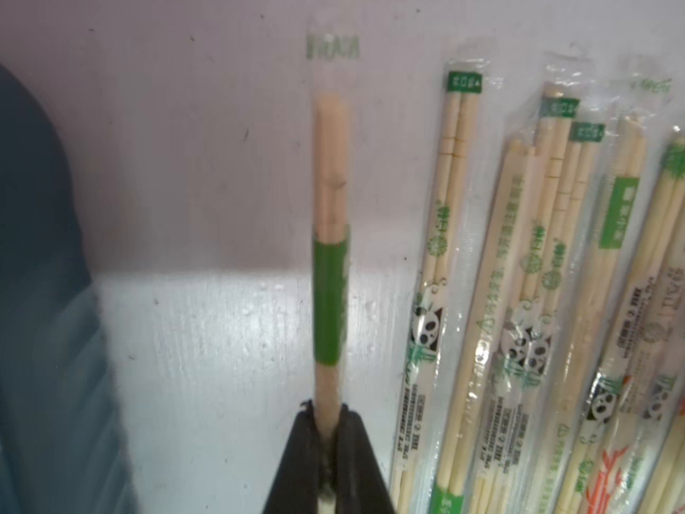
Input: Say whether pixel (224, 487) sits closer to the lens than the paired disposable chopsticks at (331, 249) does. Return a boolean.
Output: False
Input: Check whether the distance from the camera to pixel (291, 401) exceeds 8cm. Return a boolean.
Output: True
